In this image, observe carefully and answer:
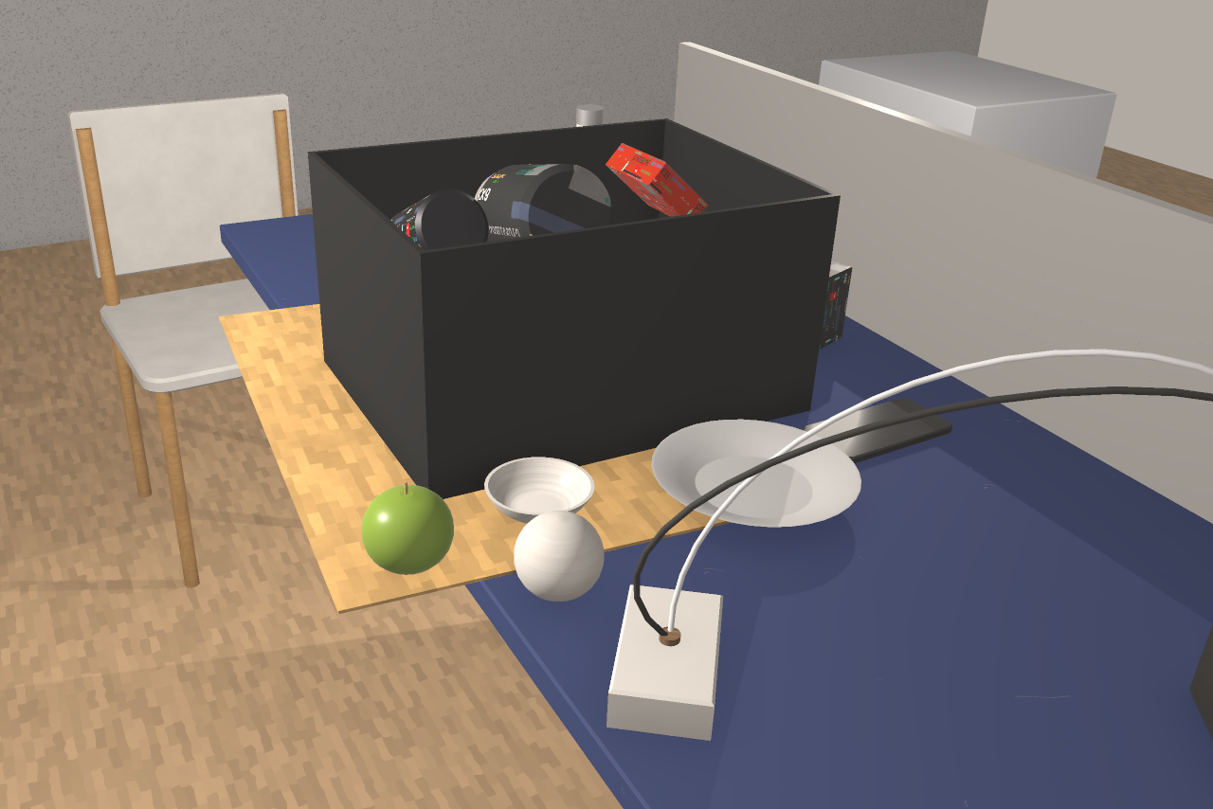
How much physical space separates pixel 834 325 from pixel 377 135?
3449mm

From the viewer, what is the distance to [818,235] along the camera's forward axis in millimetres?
1041

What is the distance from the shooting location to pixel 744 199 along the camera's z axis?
115.6 cm

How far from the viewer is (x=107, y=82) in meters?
3.802

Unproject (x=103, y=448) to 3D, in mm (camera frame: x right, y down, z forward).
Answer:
(-1196, 105, 2724)

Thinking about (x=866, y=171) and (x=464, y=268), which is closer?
(x=464, y=268)

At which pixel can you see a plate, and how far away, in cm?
(773, 493), 98.6 cm

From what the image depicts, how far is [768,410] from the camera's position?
3.628ft

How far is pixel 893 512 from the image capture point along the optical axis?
0.979m

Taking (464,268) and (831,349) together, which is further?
(831,349)

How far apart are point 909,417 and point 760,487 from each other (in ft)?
1.165

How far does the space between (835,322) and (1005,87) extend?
1.848 metres

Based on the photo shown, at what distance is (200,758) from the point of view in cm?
186.8

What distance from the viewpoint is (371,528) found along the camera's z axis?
83.9 centimetres

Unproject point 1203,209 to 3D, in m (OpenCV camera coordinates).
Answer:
(2.527, -0.824, 4.843)

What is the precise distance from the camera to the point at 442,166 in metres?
1.153

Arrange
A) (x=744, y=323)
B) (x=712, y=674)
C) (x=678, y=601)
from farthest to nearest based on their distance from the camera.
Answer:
(x=744, y=323) → (x=678, y=601) → (x=712, y=674)

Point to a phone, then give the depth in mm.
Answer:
(884,436), 1083 mm

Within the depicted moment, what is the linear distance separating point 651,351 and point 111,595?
164.2 centimetres
